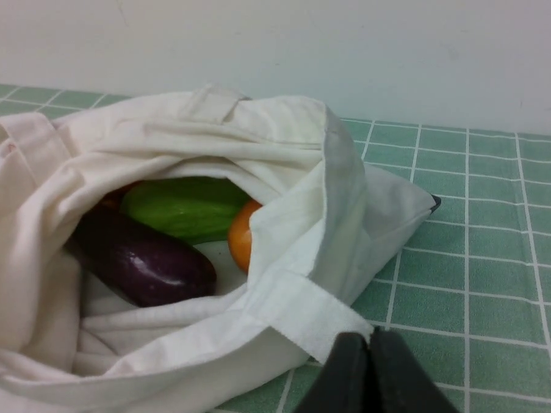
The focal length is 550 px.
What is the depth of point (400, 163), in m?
0.49
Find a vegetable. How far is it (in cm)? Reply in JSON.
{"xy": [147, 264], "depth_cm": 29.6}
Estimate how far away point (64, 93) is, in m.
0.59
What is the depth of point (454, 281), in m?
0.37
